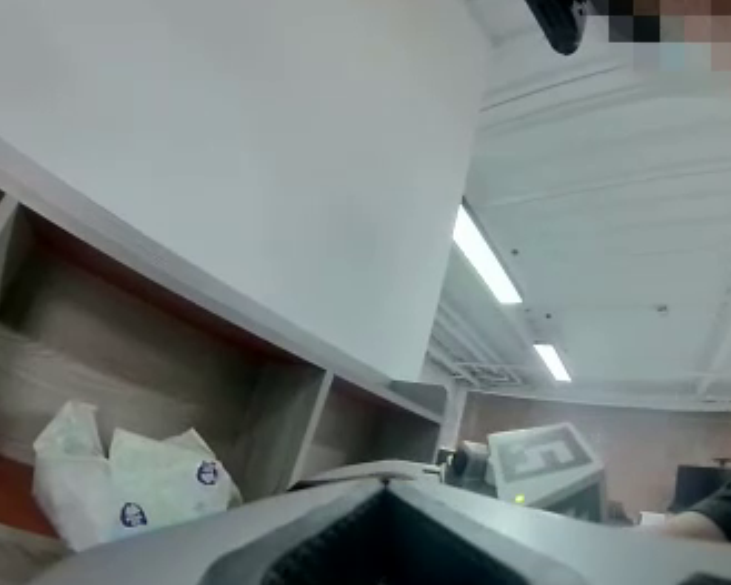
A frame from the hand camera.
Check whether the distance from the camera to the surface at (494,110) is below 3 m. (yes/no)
yes
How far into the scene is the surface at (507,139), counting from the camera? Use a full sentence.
Along the camera's viewing axis, the surface at (507,139) is 1.8 m out.
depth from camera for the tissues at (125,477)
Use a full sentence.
The distance between the camera and the tissues at (125,477) comes out to 0.2 m.
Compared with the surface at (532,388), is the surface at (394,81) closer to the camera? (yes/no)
yes
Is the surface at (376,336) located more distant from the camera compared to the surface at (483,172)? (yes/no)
no
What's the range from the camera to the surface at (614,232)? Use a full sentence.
The image puts the surface at (614,232) at a depth of 2.1 m.
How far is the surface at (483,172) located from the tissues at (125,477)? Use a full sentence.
The 3D distance between the surface at (483,172) and the tissues at (125,477) comes to 2.3 m.
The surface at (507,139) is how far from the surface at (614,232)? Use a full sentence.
The distance from the surface at (614,232) to the surface at (507,139) is 1.1 m.
